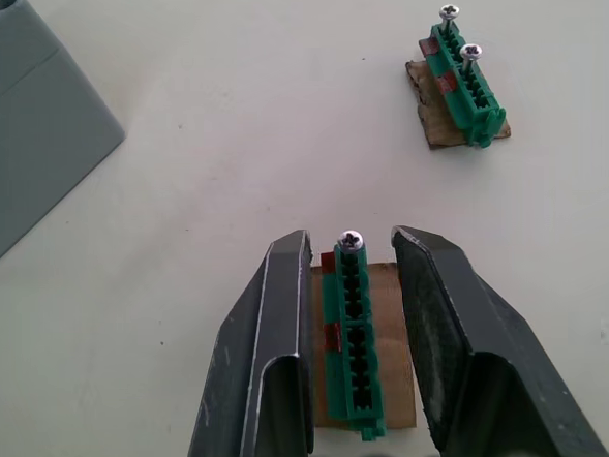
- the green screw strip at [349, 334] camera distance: 10.3 centimeters.
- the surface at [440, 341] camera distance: 6.8 centimeters.
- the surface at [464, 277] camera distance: 7.1 centimeters.
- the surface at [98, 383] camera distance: 12.0 centimeters.
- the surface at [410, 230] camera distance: 9.4 centimeters.
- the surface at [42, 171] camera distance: 14.2 centimeters.
